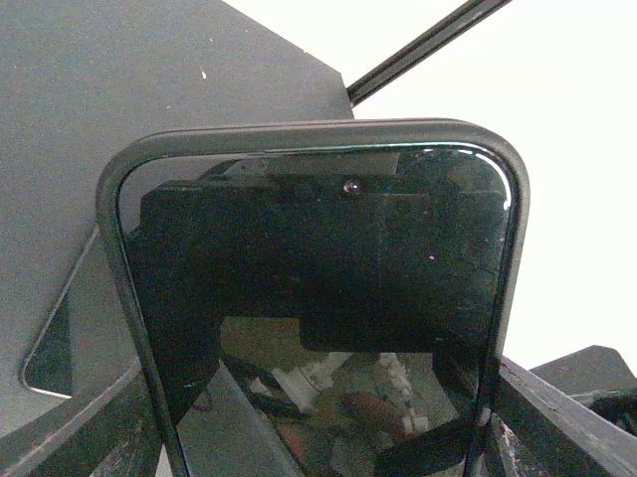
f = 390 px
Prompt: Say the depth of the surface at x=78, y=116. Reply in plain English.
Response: 30.8 cm from the camera.

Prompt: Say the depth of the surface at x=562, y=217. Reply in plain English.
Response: 53.7 cm from the camera.

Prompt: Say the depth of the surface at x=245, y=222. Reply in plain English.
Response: 6.9 cm from the camera.

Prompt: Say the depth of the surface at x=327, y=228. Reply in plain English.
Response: 6.9 cm from the camera.

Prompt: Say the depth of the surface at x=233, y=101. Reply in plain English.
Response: 45.6 cm from the camera.

